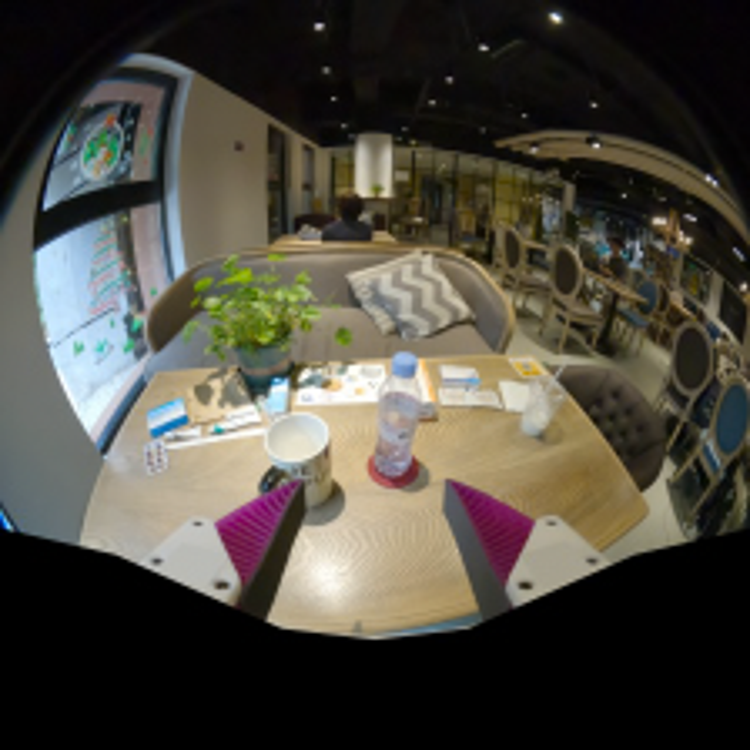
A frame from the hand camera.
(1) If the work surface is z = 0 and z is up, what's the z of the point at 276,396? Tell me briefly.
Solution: It's 4 centimetres up.
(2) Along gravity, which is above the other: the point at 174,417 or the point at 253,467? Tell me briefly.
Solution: The point at 174,417 is higher.
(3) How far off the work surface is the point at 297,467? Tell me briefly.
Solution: It's 11 centimetres up.
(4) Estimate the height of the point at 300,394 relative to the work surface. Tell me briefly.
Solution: Its height is 0 centimetres.
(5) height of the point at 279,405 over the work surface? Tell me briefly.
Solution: Its height is 3 centimetres.
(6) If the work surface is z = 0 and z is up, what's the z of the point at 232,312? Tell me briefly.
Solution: It's 20 centimetres up.
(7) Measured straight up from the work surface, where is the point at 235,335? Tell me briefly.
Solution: It's 15 centimetres up.
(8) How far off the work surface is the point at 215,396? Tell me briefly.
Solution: Its height is 2 centimetres.
